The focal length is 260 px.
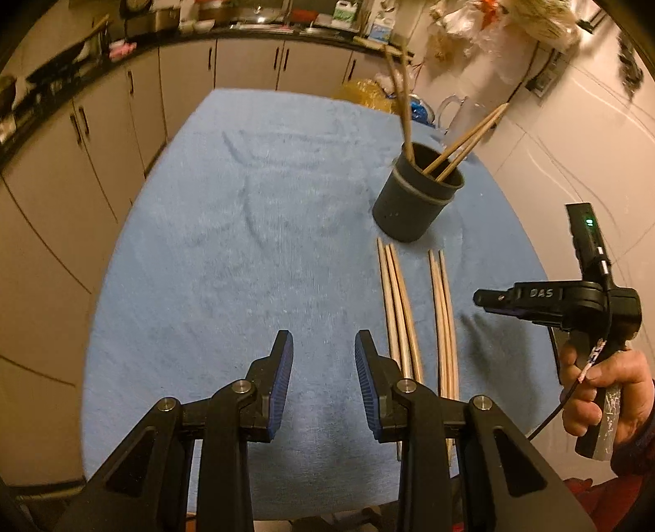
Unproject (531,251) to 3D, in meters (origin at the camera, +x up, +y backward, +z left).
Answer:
(0.033, -0.404, -0.425)

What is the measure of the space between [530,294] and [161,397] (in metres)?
0.310

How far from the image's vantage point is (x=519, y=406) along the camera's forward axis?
0.215 m

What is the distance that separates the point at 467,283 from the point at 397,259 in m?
0.109

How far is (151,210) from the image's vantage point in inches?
9.36

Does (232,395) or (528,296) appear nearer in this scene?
(232,395)

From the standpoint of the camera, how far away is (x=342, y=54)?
39.82 inches

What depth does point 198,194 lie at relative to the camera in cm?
26.7

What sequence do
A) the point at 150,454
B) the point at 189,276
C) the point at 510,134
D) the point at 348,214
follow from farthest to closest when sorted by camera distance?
the point at 510,134 → the point at 348,214 → the point at 189,276 → the point at 150,454

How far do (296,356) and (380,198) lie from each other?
0.675 ft

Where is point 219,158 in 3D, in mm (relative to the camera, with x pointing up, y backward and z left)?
(151, -309, 150)

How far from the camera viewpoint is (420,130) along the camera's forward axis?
1.785 ft

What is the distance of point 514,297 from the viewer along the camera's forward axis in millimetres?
180

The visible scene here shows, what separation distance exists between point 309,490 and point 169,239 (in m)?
0.266

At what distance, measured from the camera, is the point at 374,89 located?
65.6 cm

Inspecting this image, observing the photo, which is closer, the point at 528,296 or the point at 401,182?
the point at 528,296

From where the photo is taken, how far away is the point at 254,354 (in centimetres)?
19.2

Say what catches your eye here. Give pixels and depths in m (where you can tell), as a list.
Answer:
- dark utensil cup [417,195]: 0.245 m
- blue towel [244,243]: 0.247 m
- clear glass jug [451,112]
